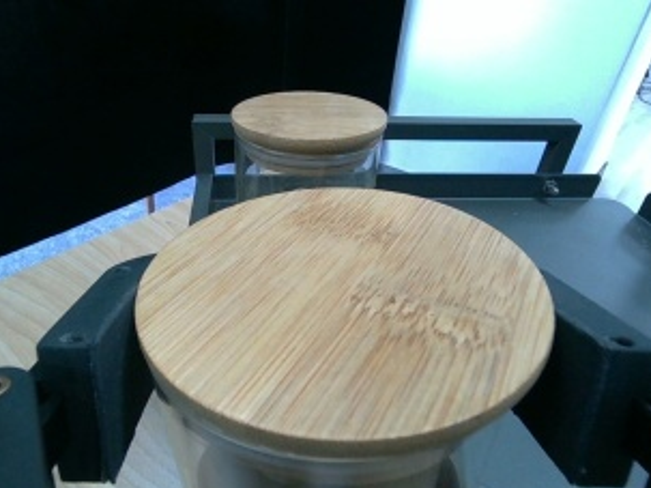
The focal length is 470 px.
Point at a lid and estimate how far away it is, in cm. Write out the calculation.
Position in the image: (344, 312)
Edges: (136, 323), (553, 323)
Span in pixels = 553 - 136 = 417 px
Physical span ≈ 6.2 cm
Depth = focal length · physical span / span in pixels = 470 · 6.2 / 417 = 7.0 cm
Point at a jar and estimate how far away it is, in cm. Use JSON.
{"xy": [329, 476], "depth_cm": 5.8}
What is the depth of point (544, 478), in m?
0.142
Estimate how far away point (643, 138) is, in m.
2.491
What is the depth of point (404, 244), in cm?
8.5
